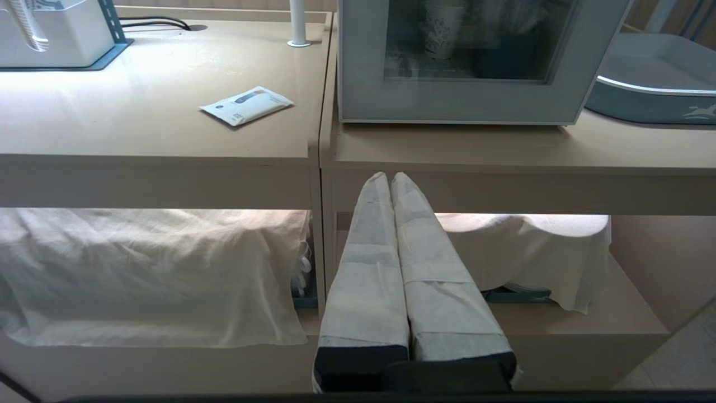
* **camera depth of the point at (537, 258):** 81.5 cm
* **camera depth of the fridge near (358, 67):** 50.9 cm
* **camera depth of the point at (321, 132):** 51.2 cm
